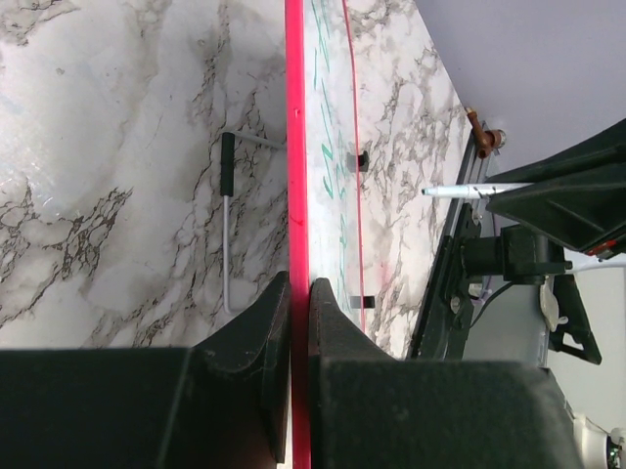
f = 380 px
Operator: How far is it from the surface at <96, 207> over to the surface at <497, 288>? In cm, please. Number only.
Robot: 71
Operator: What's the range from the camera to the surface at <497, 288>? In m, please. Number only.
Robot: 0.74
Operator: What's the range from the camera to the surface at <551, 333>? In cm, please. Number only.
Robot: 105
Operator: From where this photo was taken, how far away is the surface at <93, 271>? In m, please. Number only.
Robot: 0.24
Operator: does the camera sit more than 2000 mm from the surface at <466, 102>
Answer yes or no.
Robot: No
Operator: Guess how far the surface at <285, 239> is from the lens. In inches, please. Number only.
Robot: 14
